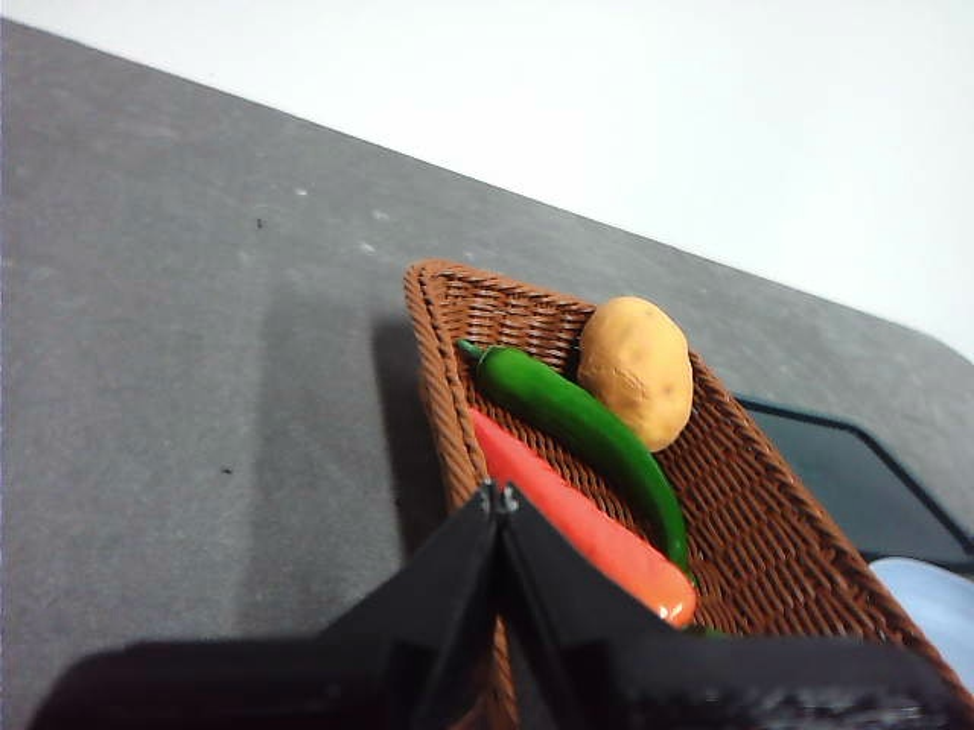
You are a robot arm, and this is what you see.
[request] Toward which side of the frame must the green pepper at (512, 379) be moved to get to the brown wicker basket at (779, 571)? Pick left or right.
(A) right
(B) left
[reply] A
[request] Horizontally in the photo, is the path from the brown wicker basket at (779, 571) to the carrot at (624, 555) to the right or to the left?
(A) left
(B) right
[reply] A
[request] So if the potato at (633, 365) were to go to where the green pepper at (512, 379) is, what's that move in the camera's left/right, up/down and forward/back?
(A) right: 6.4 cm, down: 0.7 cm, back: 0.8 cm
(B) left: 6.4 cm, down: 0.7 cm, back: 0.8 cm
[reply] B
[request] Pick down or up: on screen, which way is the green pepper at (512, 379) from the carrot at (624, 555)?
(A) down
(B) up
[reply] B
[request] Vertical direction only, in the image: which way is the potato at (633, 365) from the brown wicker basket at (779, 571), up or down?
(A) up
(B) down
[reply] A
